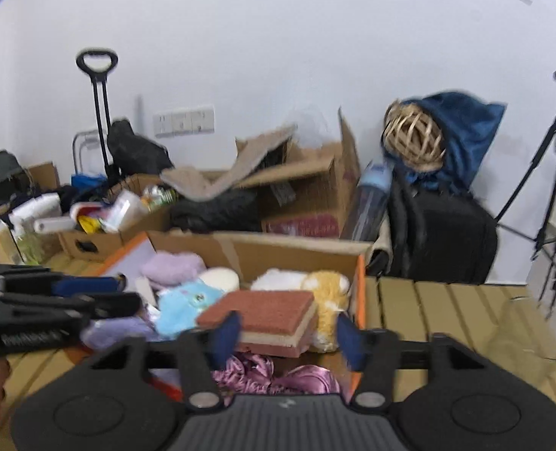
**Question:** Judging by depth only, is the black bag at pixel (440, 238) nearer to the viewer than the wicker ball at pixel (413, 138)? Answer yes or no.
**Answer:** yes

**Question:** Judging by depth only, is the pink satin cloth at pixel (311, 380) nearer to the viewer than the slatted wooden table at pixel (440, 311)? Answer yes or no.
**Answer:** yes

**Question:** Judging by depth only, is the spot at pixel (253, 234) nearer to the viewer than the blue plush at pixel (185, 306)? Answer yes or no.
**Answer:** no

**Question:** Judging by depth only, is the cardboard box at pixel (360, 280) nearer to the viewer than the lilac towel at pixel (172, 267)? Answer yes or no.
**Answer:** yes

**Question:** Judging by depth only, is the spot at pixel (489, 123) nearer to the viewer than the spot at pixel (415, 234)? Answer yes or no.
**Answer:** no

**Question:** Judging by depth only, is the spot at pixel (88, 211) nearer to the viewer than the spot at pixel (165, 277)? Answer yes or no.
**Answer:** no

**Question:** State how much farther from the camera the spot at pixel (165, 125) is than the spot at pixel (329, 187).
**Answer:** 42.1 cm

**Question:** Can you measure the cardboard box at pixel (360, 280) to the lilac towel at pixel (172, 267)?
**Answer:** 25.2 cm

